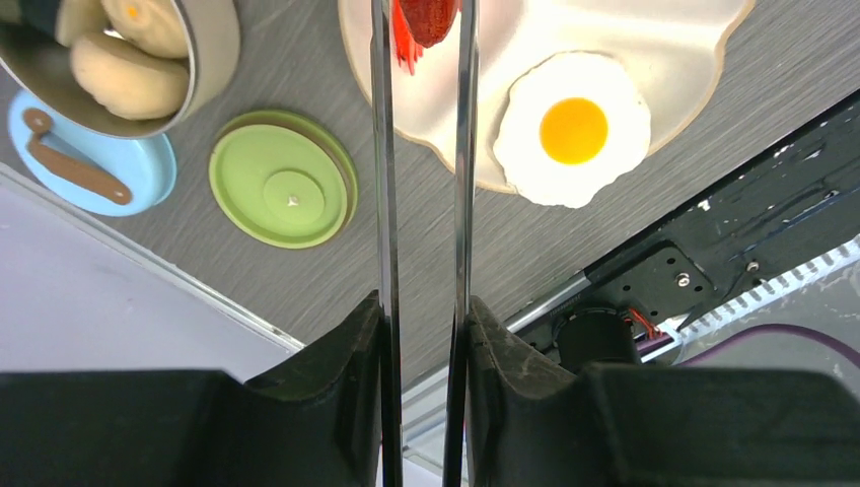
Q1. What would you say the width of the fried egg seen at (x=574, y=129) is, in m?
A1. 0.089

Q2. So how far away from us is the blue lid seen at (x=138, y=161) in this picture, in m?
A2. 0.315

Q3. In this image, is the green lid seen at (x=282, y=171) narrower than 0.07 m? Answer yes or no.
A3. No.

Q4. the depth at the green lid seen at (x=282, y=171), in m?
A4. 0.323

